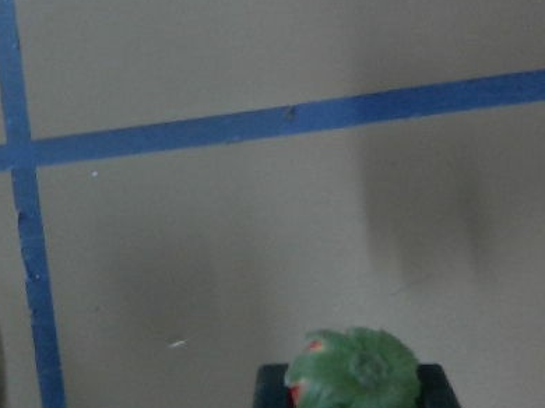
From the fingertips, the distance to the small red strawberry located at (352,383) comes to 0.9 inches.
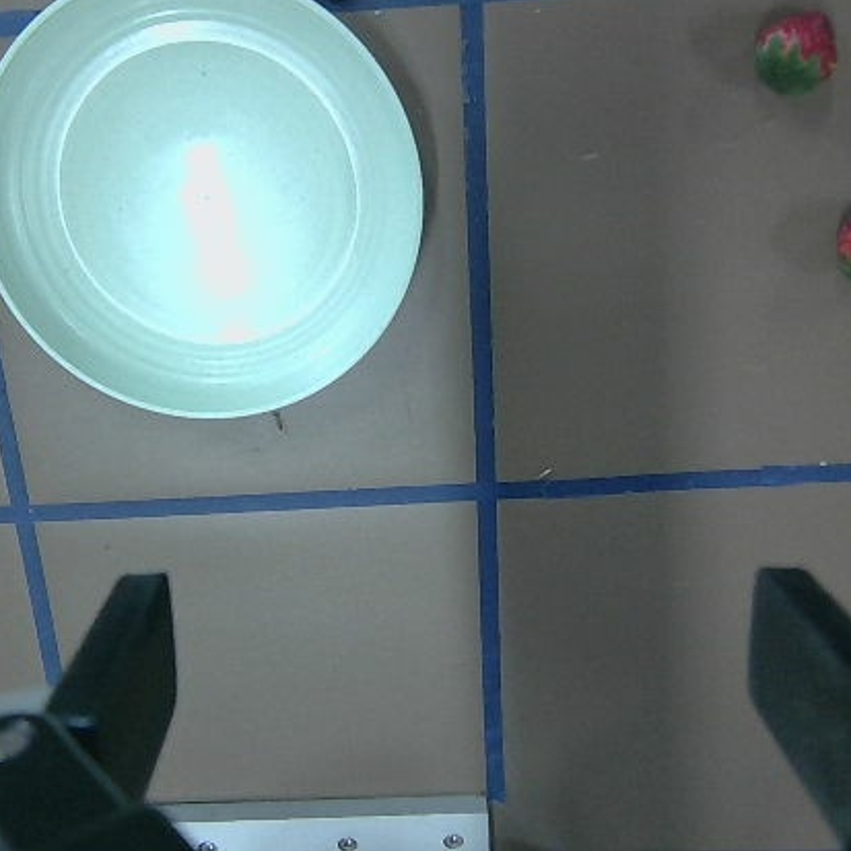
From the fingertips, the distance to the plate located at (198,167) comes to 12.4 inches.
